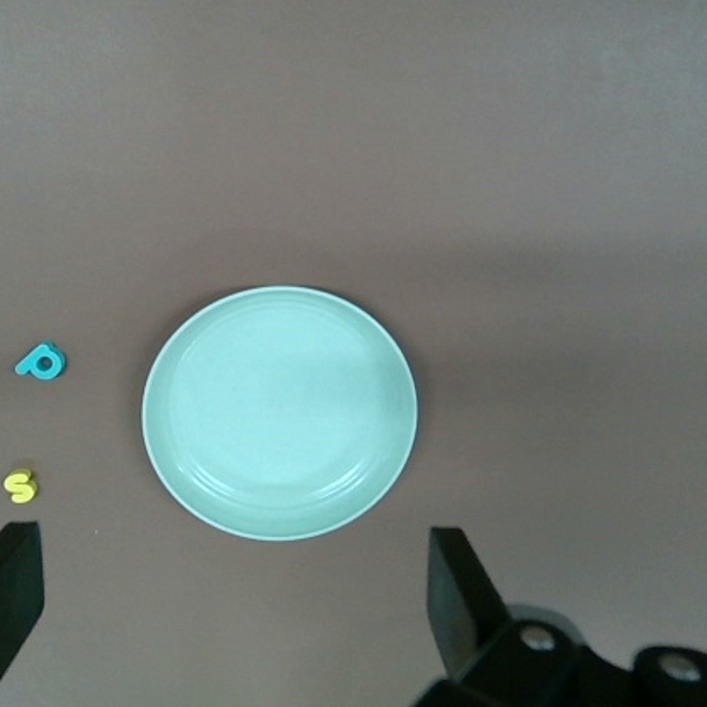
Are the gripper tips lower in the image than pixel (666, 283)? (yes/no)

Yes

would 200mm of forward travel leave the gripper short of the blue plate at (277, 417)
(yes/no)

Yes

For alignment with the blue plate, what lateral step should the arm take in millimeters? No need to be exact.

Right: 9mm

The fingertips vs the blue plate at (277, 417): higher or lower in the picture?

Lower

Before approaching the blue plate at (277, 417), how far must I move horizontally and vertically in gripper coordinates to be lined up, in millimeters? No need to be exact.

Right: 9mm and down: 65mm

